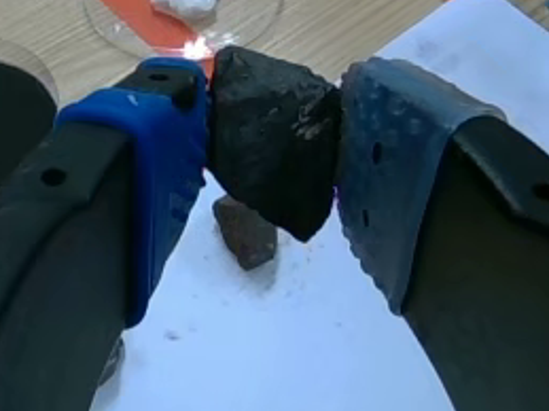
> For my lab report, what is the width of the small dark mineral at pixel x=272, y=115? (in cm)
2.1 cm
